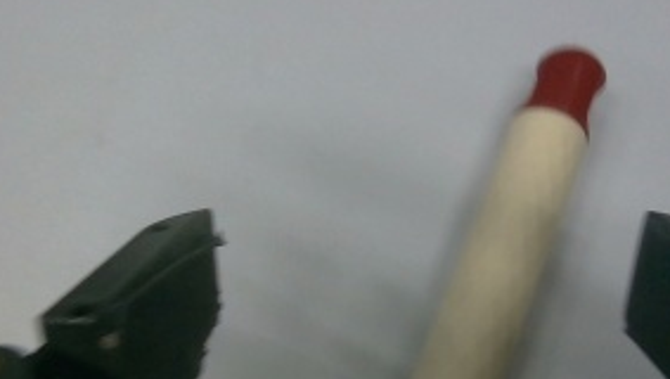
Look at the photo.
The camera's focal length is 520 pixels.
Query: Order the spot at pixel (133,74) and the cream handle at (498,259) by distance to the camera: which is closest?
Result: the cream handle at (498,259)
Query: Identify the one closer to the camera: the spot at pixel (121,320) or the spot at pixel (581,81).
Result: the spot at pixel (121,320)
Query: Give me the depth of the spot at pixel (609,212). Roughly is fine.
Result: approximately 15 centimetres
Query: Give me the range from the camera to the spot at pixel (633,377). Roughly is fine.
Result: approximately 13 centimetres
